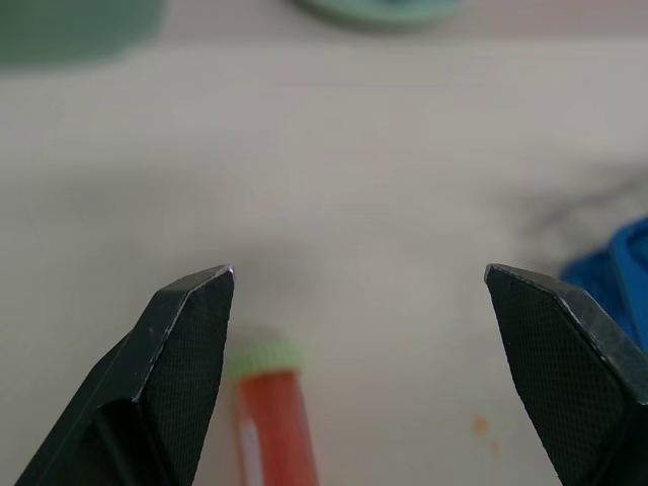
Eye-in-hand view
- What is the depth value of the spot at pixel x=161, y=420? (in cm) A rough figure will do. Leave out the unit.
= 6
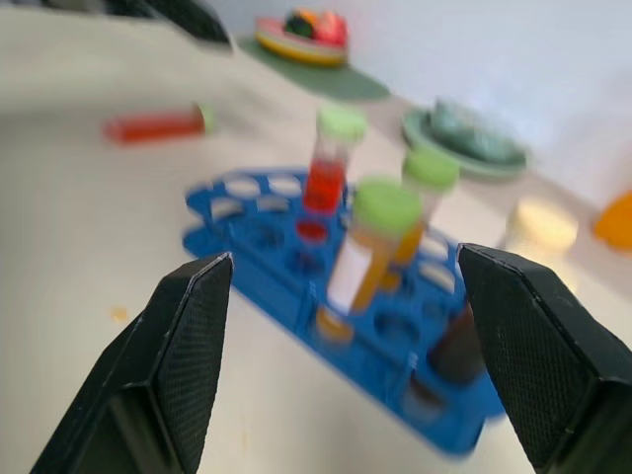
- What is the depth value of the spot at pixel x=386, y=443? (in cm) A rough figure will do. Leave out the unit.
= 22
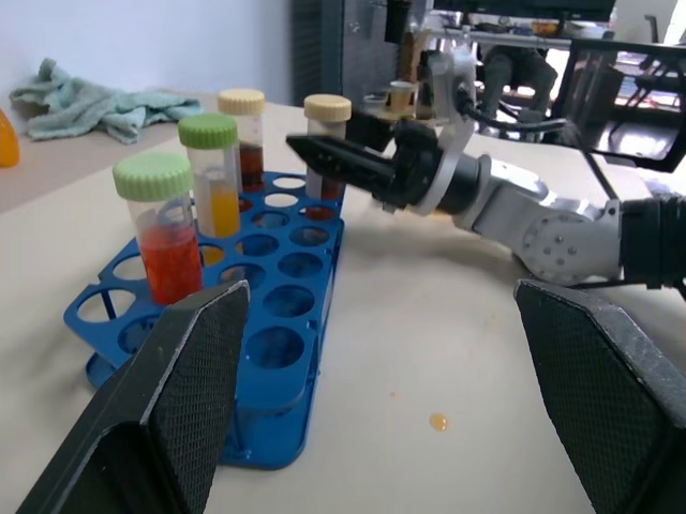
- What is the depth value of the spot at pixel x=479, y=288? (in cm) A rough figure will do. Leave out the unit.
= 32
